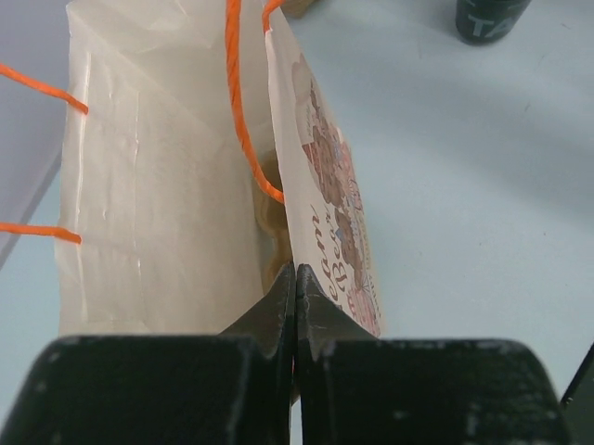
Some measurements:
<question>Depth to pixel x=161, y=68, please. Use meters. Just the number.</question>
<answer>0.252</answer>
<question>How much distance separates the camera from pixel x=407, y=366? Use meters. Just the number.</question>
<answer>0.032</answer>
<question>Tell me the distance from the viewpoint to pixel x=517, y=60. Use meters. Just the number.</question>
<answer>0.416</answer>
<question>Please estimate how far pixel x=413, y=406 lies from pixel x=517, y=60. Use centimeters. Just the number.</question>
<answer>50.1</answer>
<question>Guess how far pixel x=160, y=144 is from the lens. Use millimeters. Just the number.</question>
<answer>269</answer>
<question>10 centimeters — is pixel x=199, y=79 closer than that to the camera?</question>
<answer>no</answer>
